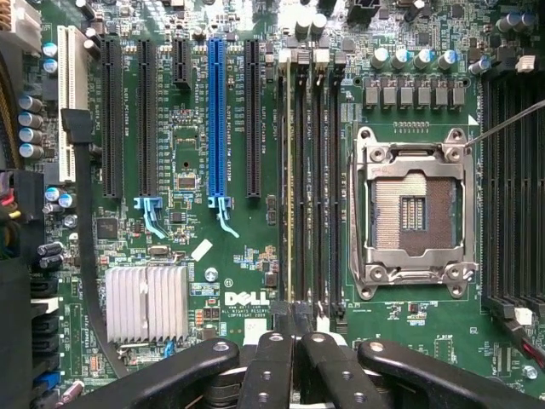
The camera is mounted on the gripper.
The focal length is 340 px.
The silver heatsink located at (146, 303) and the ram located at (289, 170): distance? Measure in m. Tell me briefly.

roughly 0.111 m

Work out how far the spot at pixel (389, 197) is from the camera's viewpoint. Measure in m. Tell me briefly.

Roughly 0.198 m from the viewpoint.

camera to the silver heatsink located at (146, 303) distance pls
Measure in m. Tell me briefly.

I'd say 0.190 m.

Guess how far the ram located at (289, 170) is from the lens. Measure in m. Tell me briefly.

Estimated at 0.190 m.

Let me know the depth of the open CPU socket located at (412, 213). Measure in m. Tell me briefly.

0.200 m from the camera.

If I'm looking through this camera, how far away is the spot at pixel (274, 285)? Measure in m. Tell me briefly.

Somewhere near 0.200 m.

